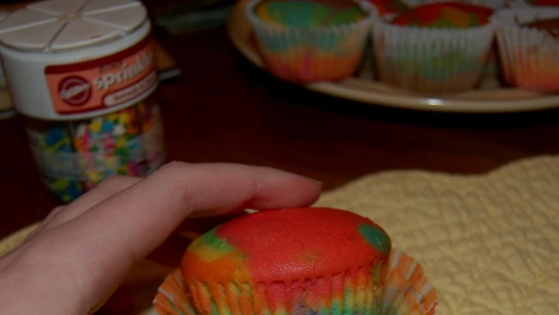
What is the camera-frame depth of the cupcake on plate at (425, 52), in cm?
50.2
